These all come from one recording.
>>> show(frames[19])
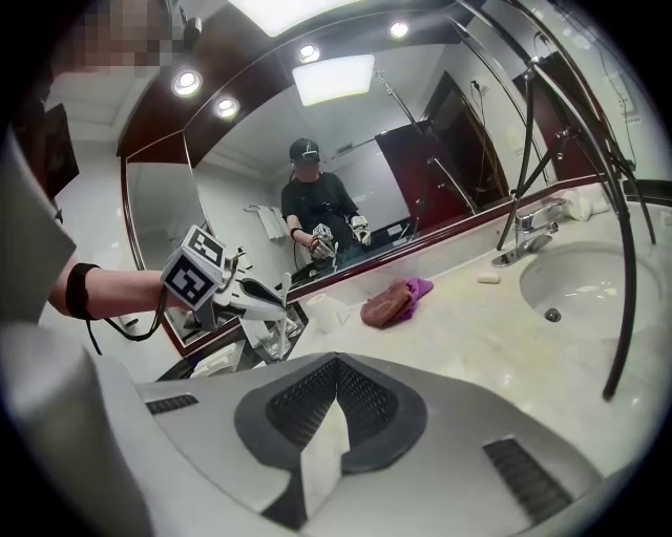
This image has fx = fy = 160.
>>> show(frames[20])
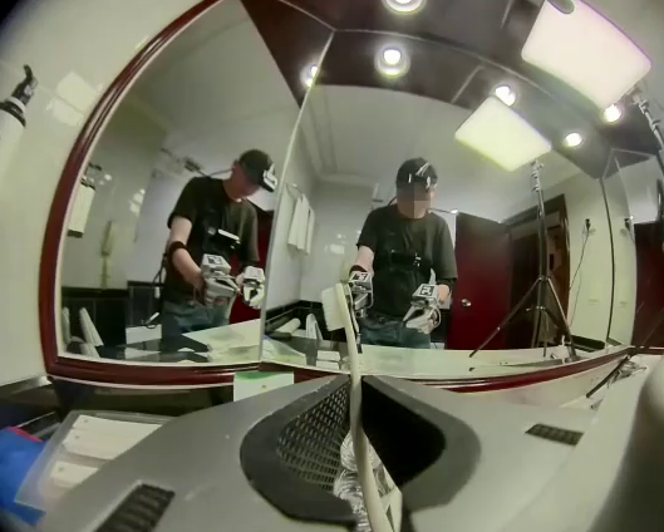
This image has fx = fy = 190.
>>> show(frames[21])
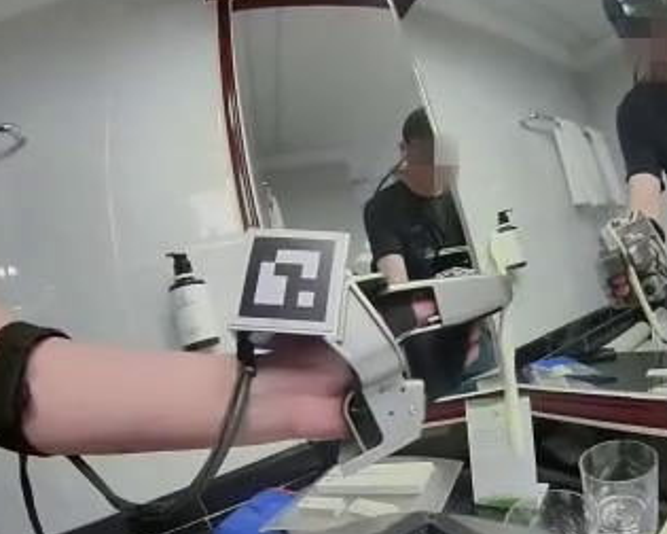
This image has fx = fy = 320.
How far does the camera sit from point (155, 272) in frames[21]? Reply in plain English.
The estimated depth of point (155, 272) in frames[21] from the camera is 58.6 centimeters.
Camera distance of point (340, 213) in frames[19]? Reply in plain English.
Point (340, 213) in frames[19] lies at roughly 111.4 centimeters from the camera.
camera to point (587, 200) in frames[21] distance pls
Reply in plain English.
The estimated depth of point (587, 200) in frames[21] from the camera is 97.1 centimeters.
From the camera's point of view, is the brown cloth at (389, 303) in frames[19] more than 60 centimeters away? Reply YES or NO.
NO
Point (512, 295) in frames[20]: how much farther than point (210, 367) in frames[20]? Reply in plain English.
The additional distance from the camera to point (512, 295) in frames[20], beyond point (210, 367) in frames[20], is 115.9 centimeters.
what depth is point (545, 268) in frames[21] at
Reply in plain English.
Seen from the camera, point (545, 268) in frames[21] lies at a depth of 87.2 centimeters.
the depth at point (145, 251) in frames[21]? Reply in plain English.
From the lens, point (145, 251) in frames[21] is about 59.1 centimeters away.
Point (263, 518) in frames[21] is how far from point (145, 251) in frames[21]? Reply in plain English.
The segment joining point (145, 251) in frames[21] and point (263, 518) in frames[21] has a length of 50.2 centimeters.
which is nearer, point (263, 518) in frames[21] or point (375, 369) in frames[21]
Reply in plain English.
From the camera's viewpoint, the closer of point (263, 518) in frames[21] and point (375, 369) in frames[21] is point (375, 369) in frames[21].
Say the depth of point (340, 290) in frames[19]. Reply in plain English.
Point (340, 290) in frames[19] is at a depth of 52.9 centimeters.
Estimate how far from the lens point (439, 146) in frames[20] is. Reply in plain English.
The distance from the camera to point (439, 146) in frames[20] is 115.8 centimeters.
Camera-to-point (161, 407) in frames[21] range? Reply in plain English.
The range from the camera to point (161, 407) in frames[21] is 18.2 centimeters.
